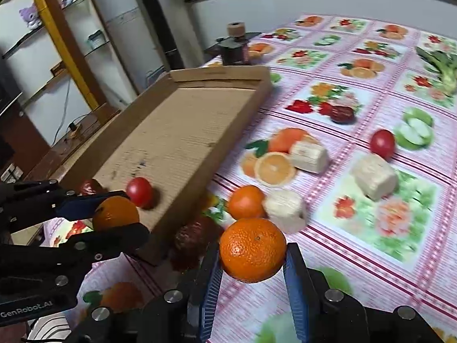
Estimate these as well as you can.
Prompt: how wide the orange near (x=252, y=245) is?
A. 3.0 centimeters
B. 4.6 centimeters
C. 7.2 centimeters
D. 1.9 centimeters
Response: A

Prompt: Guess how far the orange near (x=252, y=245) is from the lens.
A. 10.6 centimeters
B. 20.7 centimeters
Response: A

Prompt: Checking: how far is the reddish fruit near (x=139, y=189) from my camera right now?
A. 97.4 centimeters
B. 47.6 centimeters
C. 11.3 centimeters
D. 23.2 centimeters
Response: D

